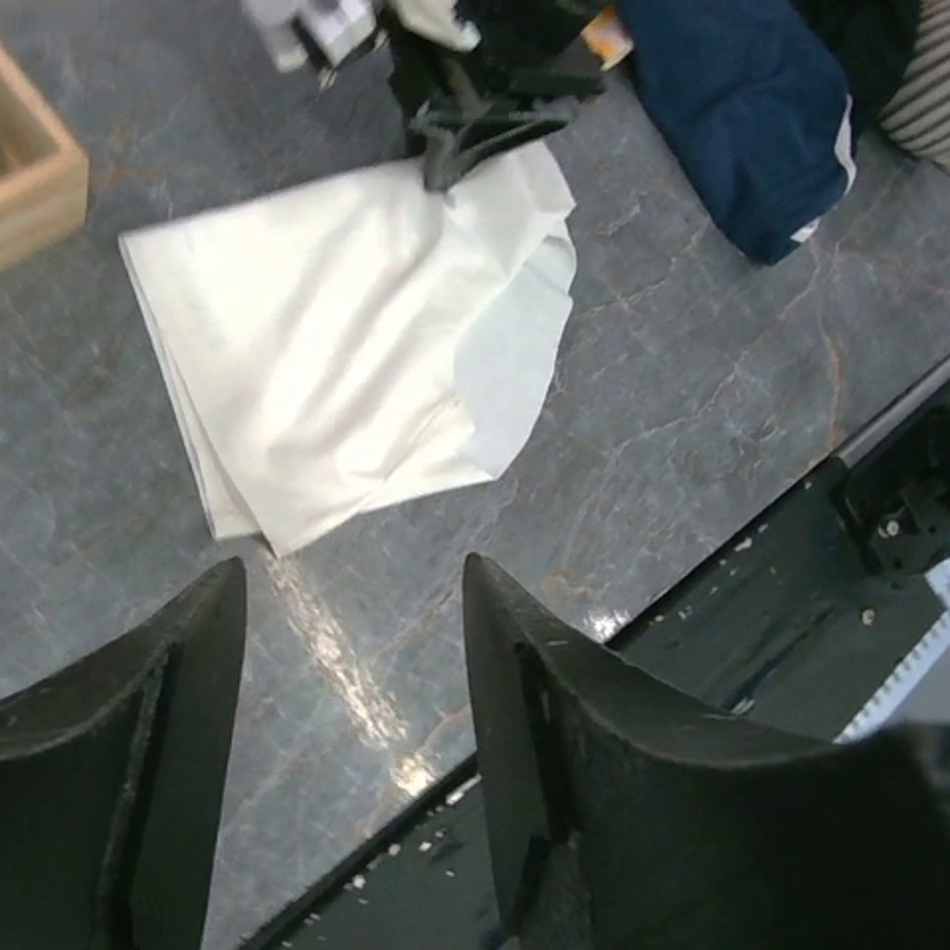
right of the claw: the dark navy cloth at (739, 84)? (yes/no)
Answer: Yes
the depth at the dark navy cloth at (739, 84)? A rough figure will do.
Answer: 45 centimeters
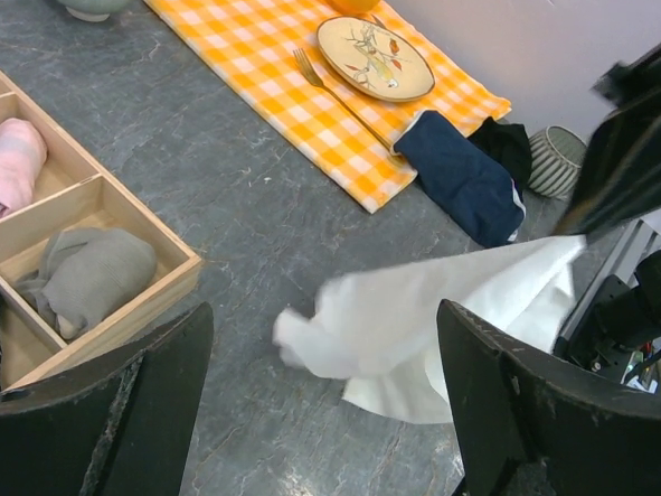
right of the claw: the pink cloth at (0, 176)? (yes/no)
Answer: No
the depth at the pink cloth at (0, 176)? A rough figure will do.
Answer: 33 centimeters
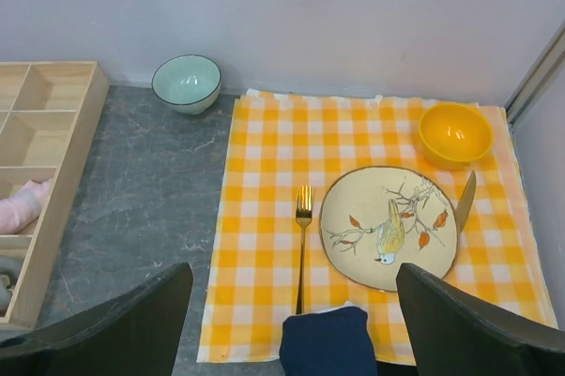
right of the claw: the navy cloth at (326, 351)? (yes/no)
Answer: Yes
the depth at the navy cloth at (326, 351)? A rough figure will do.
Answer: 42 centimeters
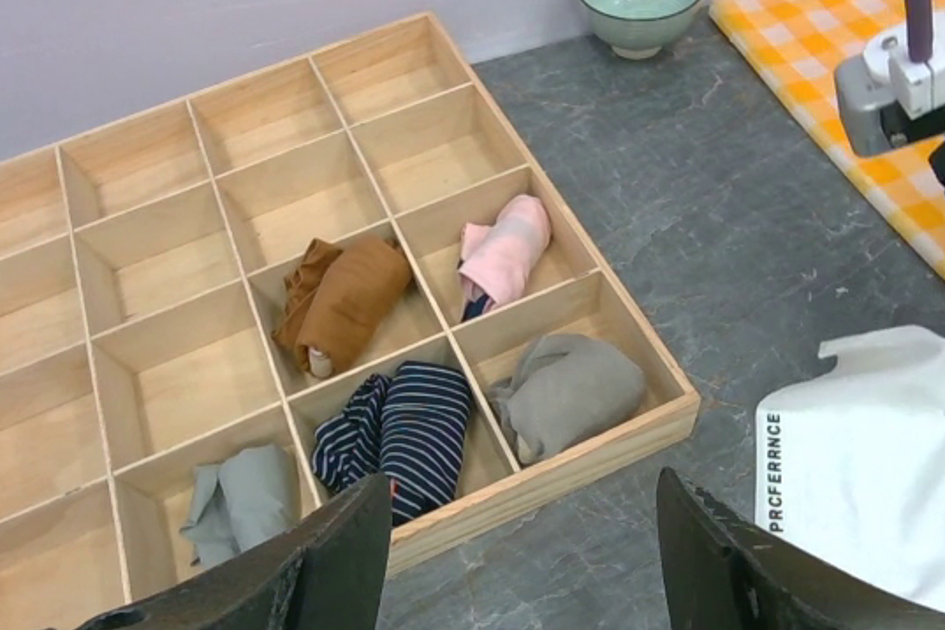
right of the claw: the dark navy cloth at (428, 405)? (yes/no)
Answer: No
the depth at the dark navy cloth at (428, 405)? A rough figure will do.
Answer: 41 centimeters
